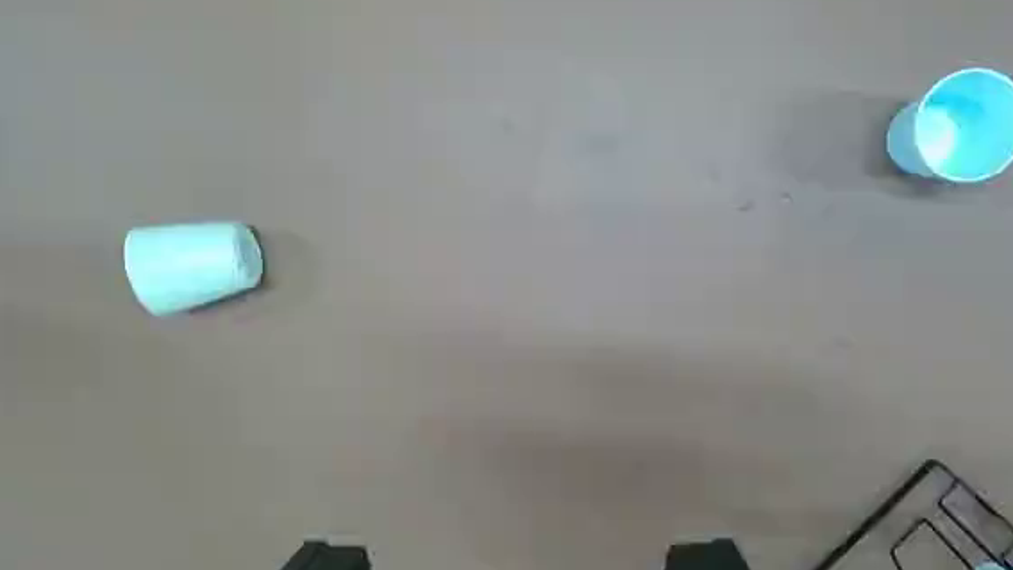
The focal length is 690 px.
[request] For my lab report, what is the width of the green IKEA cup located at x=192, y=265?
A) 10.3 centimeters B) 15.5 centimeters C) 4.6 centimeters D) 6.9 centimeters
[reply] D
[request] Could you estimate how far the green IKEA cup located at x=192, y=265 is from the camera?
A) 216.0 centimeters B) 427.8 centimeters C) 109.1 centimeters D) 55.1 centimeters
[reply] D
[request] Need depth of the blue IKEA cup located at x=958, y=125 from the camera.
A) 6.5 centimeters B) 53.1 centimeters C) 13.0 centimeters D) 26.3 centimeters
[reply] B
